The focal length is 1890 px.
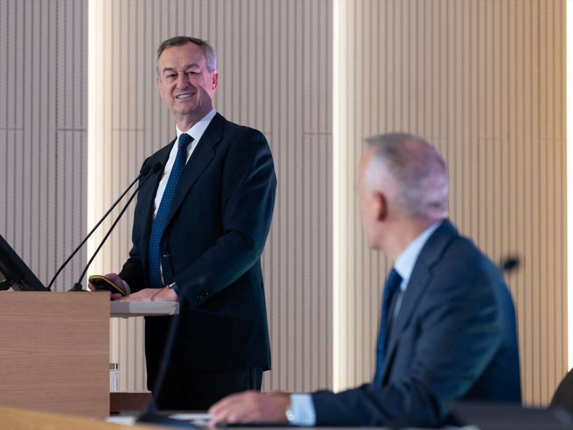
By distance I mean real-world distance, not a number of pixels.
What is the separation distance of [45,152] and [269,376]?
5.39ft

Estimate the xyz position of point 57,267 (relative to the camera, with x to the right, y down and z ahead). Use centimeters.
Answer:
(-116, 27, 958)

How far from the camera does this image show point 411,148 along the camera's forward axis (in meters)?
3.49

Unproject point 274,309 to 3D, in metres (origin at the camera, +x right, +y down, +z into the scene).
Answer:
(-0.06, 0.50, 9.87)

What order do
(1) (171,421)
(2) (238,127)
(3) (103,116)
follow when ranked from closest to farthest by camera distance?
(1) (171,421) → (2) (238,127) → (3) (103,116)

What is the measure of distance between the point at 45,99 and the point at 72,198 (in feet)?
1.72

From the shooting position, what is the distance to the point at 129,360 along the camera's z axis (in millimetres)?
9616

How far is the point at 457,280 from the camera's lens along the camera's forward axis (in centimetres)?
326

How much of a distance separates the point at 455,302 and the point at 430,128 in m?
6.94

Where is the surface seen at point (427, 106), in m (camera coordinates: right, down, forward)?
(0.76, -0.58, 10.10)

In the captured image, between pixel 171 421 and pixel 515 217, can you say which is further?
pixel 515 217

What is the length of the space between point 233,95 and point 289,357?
1394mm

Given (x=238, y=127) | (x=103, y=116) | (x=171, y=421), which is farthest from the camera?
(x=103, y=116)

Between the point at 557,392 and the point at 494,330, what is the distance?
1862 millimetres

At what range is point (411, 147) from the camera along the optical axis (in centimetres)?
349

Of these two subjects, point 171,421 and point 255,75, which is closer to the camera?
point 171,421

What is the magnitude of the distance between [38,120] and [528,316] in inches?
110

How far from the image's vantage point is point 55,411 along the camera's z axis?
15.5 ft

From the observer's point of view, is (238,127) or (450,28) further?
(450,28)

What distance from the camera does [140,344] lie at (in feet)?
31.6

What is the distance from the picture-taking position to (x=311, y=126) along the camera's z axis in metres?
9.93

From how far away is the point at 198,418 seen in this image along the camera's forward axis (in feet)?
10.1

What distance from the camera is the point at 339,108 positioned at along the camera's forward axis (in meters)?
10.1
